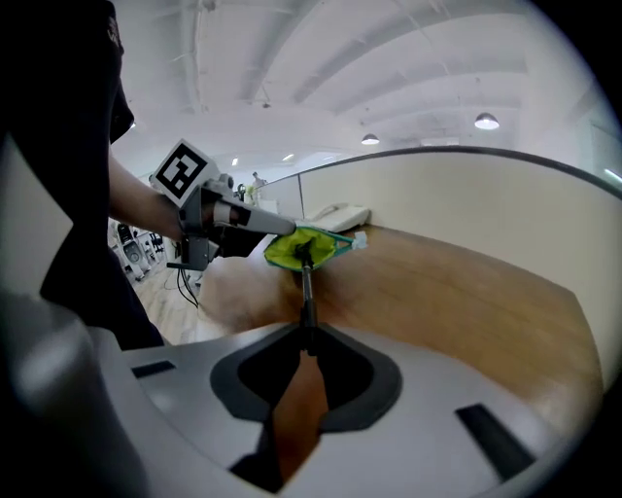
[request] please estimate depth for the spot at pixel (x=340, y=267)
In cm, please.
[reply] 30.4 cm
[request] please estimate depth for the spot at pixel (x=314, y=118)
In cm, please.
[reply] 337.0 cm
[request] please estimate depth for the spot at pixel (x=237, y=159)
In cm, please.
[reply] 348.3 cm
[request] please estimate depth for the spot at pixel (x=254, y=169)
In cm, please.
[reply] 397.7 cm
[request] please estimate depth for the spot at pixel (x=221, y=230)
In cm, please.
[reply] 18.9 cm
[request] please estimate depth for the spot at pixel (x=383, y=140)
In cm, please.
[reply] 438.9 cm
